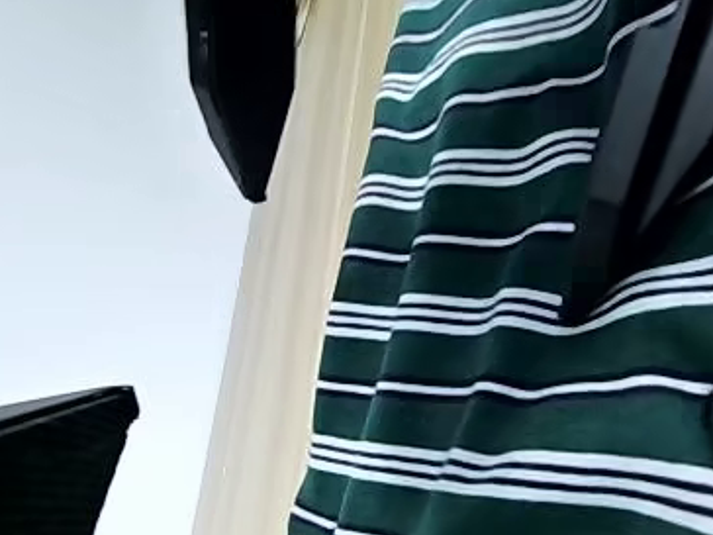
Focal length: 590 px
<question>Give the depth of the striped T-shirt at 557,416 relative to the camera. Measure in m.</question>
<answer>Approximately 0.128 m</answer>
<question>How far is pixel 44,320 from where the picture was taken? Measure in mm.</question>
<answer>Approximately 654 mm</answer>
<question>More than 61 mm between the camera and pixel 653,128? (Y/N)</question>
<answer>Y</answer>
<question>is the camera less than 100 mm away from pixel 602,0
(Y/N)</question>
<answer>N</answer>
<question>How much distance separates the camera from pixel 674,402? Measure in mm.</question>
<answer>Approximately 103 mm</answer>
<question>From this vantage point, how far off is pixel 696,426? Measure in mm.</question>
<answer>Approximately 98 mm</answer>
